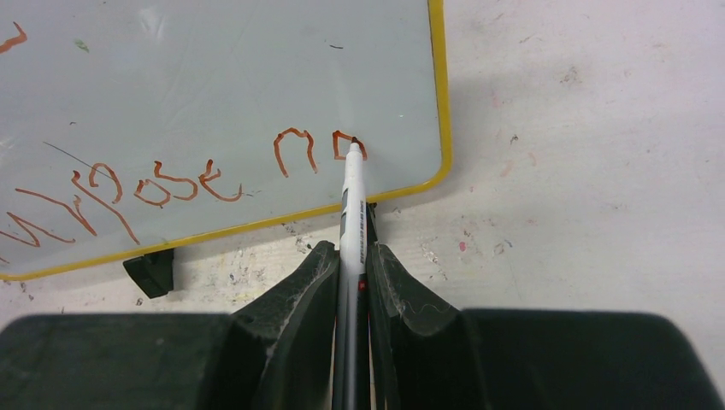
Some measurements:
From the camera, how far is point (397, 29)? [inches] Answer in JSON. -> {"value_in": 5.7}
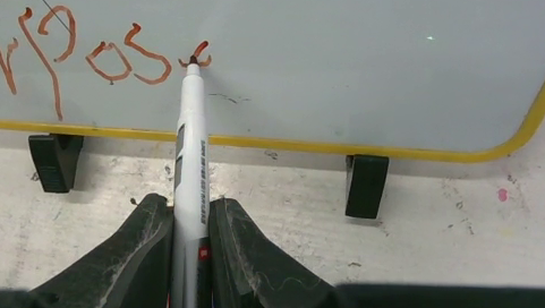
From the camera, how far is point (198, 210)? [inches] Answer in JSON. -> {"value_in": 5.1}
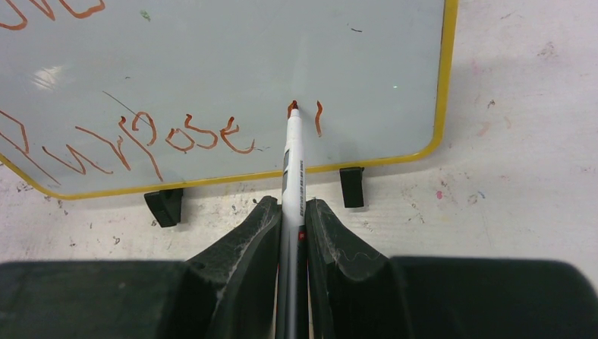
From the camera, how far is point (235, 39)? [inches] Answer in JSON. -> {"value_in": 6.1}
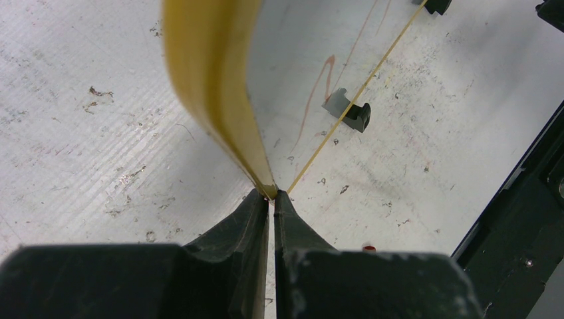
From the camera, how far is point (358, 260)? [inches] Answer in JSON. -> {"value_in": 1.3}
